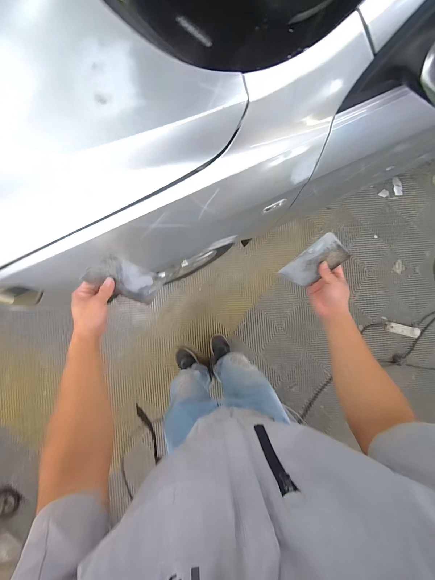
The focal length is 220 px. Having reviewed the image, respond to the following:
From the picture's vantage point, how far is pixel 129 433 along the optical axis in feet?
4.232

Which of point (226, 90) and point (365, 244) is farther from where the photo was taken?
point (365, 244)

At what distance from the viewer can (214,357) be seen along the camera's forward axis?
1300 millimetres

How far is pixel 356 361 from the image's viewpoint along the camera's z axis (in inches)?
15.62

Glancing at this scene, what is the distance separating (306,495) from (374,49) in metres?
0.602

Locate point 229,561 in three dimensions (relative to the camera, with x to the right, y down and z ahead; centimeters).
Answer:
(0.9, 21.2, 17.5)

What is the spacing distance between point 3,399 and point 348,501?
1746 mm

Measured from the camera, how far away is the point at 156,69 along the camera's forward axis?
34.3 cm

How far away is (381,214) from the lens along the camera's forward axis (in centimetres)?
137.9

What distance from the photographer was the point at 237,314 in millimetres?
1327

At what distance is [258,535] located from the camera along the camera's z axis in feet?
0.613

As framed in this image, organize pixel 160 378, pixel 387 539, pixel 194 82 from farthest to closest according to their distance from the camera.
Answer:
1. pixel 160 378
2. pixel 194 82
3. pixel 387 539

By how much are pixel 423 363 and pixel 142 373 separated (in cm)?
169.4

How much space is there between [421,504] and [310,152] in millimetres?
540

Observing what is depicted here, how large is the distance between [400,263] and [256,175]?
137.8 cm

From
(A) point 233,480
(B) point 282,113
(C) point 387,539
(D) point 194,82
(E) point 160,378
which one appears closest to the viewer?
(C) point 387,539

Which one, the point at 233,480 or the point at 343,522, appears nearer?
the point at 343,522

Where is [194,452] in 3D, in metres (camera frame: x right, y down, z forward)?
(-0.030, 0.214, 0.296)

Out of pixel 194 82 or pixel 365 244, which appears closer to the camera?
pixel 194 82

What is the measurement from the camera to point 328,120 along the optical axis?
1.382 ft

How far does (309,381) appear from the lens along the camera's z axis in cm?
132.0

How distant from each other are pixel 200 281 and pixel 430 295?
1.416 meters

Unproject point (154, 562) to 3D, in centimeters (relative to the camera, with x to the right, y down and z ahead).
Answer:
(-4.9, 21.3, 17.5)
